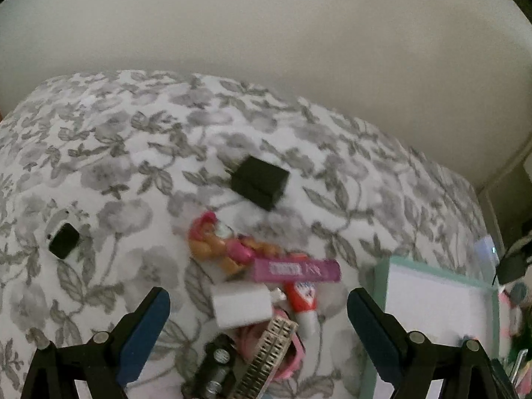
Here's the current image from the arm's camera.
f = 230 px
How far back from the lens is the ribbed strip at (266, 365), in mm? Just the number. 143
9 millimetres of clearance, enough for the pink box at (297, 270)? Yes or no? No
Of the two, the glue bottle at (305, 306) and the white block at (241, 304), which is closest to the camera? white block
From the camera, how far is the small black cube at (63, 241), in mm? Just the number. 171
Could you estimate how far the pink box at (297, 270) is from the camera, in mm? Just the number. 185
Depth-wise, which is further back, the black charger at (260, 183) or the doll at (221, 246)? black charger
